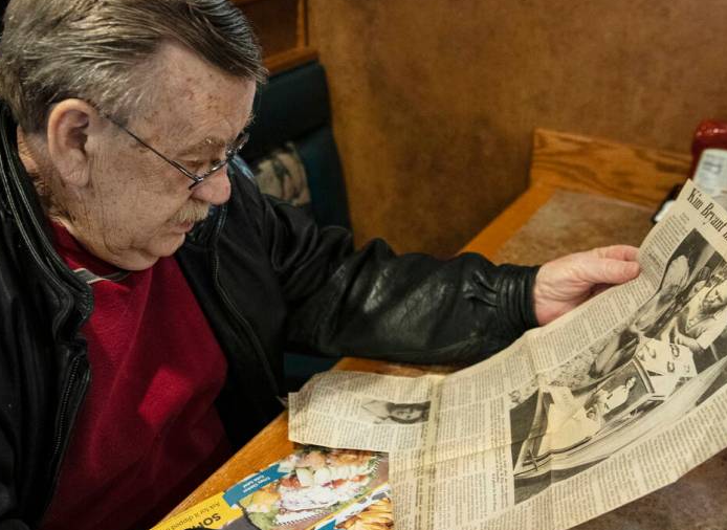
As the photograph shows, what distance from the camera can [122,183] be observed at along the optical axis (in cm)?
83

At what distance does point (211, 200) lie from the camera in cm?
91

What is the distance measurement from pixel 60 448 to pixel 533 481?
0.57 meters

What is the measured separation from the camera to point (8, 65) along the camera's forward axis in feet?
2.52

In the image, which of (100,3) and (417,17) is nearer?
(100,3)

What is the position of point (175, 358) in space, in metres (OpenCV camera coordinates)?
(-0.28, 0.14, 1.06)

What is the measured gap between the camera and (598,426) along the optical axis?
0.81m

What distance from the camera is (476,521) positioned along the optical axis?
0.78 metres

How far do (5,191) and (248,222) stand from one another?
42 centimetres

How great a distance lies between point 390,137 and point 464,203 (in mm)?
316

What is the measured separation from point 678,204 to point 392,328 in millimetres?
473

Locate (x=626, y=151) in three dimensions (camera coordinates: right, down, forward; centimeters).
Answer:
(67, -29, 175)

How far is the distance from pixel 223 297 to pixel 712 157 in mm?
1058

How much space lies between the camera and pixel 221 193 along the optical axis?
0.91m

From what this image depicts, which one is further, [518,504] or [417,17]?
[417,17]

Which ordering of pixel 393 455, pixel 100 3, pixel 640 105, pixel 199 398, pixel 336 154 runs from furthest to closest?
pixel 336 154, pixel 640 105, pixel 199 398, pixel 393 455, pixel 100 3

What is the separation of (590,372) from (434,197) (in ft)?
4.56

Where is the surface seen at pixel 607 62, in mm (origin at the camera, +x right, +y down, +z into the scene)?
(604, -503, 1705)

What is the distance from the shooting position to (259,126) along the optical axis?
1820mm

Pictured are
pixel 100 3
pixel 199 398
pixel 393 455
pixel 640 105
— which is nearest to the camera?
pixel 100 3

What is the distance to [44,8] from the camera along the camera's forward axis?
733 mm

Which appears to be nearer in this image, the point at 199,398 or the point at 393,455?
the point at 393,455

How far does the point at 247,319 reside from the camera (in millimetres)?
1128
